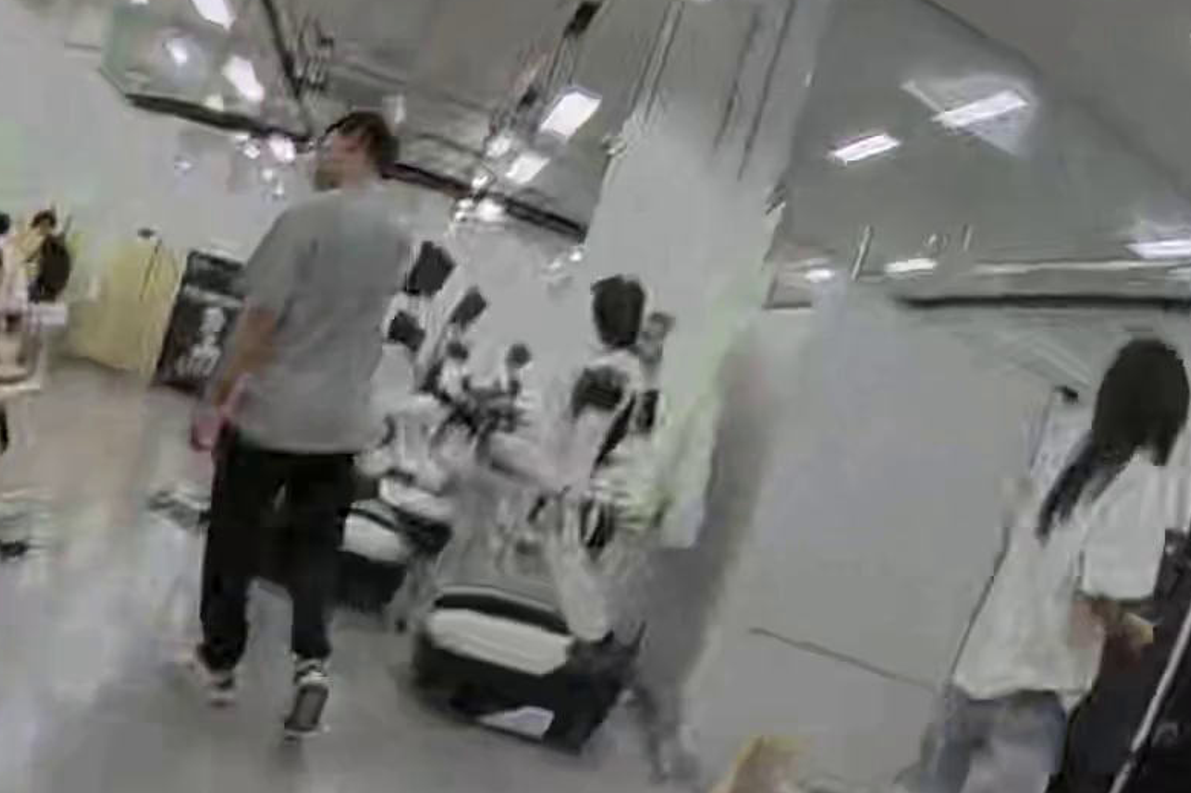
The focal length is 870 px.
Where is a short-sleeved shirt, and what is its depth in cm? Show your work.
Pixel: (326, 271)
Edges: (293, 452), (342, 189)
Size in pixels = √((342 - 293)² + (452 - 189)²) = 268 px
Real size ≈ 69.0 cm
Depth = focal length · real size / size in pixels = 870 · 69.0 / 268 = 224.0 cm
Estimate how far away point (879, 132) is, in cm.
582.7
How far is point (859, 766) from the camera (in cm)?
298.4
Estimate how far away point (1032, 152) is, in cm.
575.4
